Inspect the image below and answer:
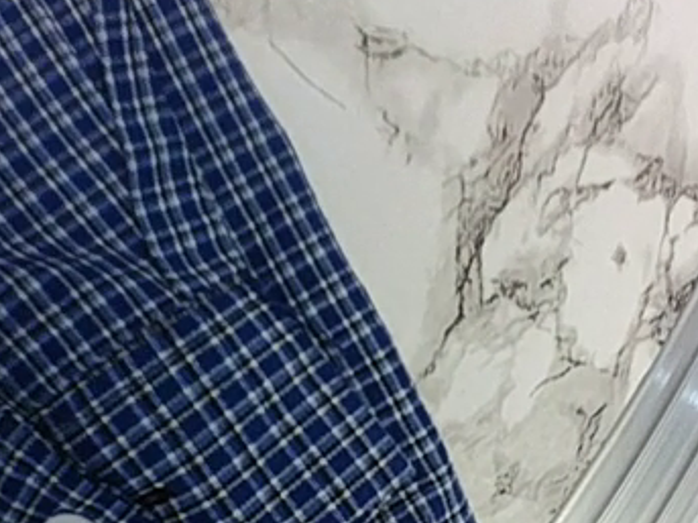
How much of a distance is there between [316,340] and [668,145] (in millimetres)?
140

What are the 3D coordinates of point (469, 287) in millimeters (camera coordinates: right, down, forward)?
(30, 6, 169)

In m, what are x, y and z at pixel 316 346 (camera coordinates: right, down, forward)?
(-0.006, 0.017, 0.135)

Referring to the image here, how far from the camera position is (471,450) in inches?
6.70

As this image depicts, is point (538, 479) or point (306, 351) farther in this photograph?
point (538, 479)

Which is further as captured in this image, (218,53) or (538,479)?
(538,479)

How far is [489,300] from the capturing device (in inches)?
6.79

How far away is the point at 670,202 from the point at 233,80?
147mm

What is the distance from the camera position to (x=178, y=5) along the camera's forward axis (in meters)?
0.125

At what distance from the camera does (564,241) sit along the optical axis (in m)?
0.184

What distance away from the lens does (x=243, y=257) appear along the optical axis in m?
0.133

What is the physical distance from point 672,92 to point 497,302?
10.1 centimetres

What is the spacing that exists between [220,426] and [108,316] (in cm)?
2.8

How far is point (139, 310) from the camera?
117 millimetres

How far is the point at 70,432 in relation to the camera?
0.110m

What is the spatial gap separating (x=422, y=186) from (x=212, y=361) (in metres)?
0.069

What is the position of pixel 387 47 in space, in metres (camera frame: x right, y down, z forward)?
(0.009, -0.051, 0.159)

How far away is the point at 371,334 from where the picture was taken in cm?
14.0

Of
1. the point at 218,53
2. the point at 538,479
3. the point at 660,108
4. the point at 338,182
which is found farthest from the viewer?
the point at 660,108

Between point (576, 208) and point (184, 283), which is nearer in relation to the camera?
point (184, 283)

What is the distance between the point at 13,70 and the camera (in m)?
0.112

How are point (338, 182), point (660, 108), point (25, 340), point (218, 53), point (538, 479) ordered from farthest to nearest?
1. point (660, 108)
2. point (538, 479)
3. point (338, 182)
4. point (218, 53)
5. point (25, 340)

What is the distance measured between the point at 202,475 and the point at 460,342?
7.7 centimetres
